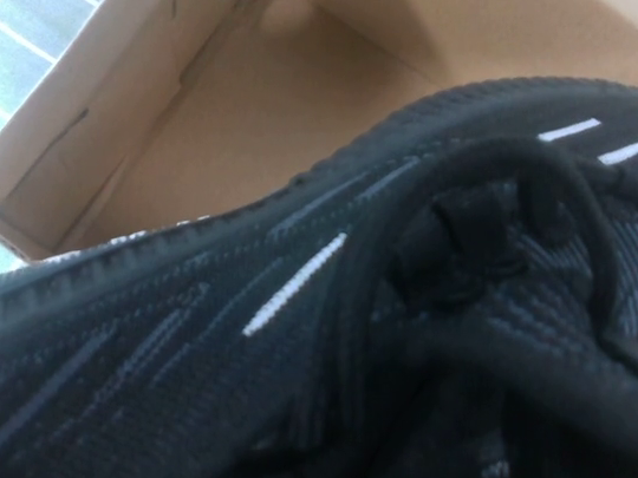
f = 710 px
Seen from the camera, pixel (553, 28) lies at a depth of 33.6 cm.
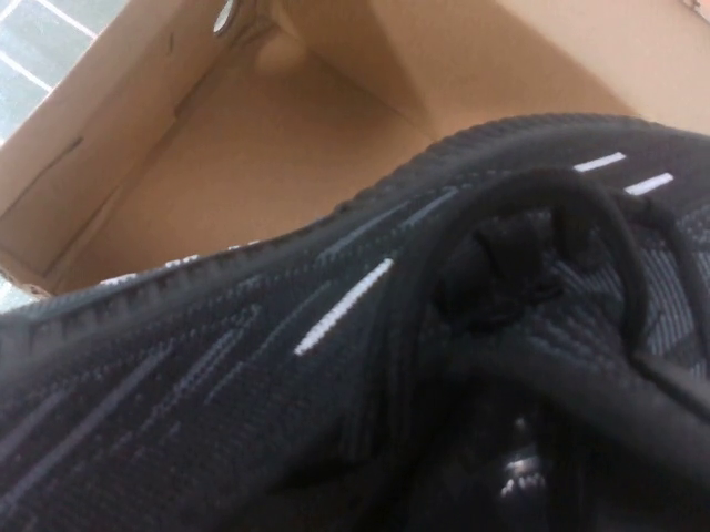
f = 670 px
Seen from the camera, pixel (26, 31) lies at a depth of 40.9 cm.
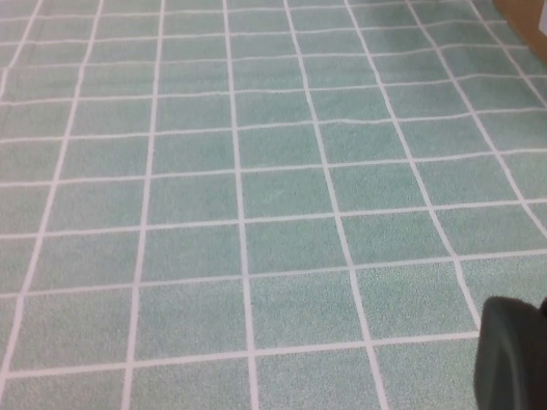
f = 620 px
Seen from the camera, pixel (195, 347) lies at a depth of 25.0 cm.
